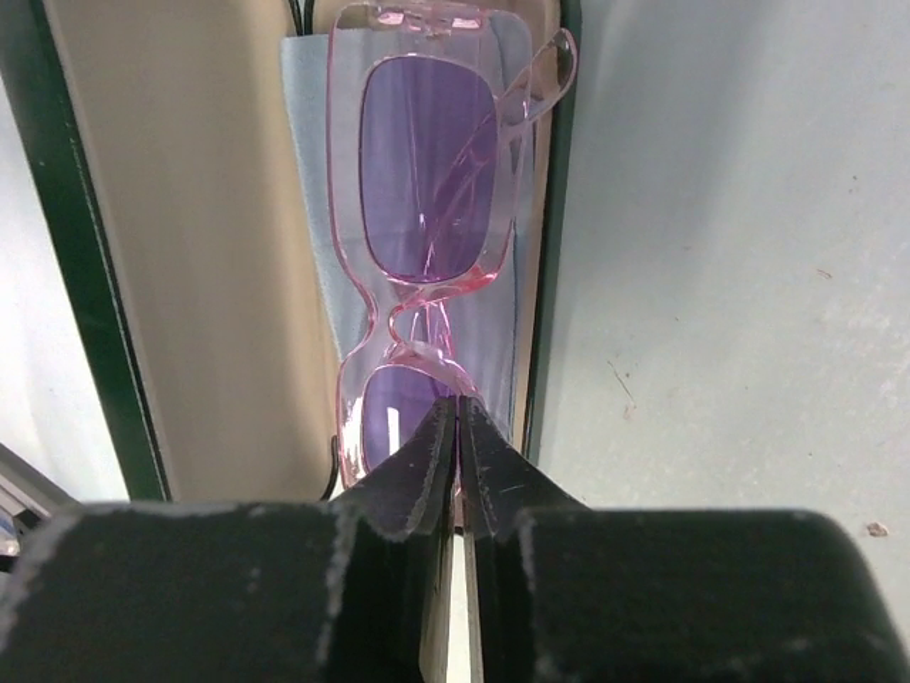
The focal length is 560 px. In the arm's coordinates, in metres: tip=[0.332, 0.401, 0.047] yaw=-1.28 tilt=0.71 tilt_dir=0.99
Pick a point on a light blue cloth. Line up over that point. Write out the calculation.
Light blue cloth: pixel (485, 319)
Spot straight below the gripper: (476, 391)
Gap right in the picture ≈ 0.001 m
Gap up in the picture ≈ 0.022 m
Picture right, in the arm's axes = (cos(yaw), sin(yaw)) = (cos(-1.28), sin(-1.28)) = (0.287, -0.958)
Picture up, in the arm's axes = (-sin(yaw), cos(yaw)) = (0.958, 0.287)
Move = gap right × picture right + gap up × picture up = 0.001 × (0.287, -0.958) + 0.022 × (0.958, 0.287) = (0.021, 0.005) m
New position = tip + move = (0.332, 0.401) + (0.021, 0.005) = (0.353, 0.406) m
Distance to move = √(0.021² + 0.005²) = 0.022 m
Already lined up (within 0.02 m)? 0.022 ≥ 0.02, so no
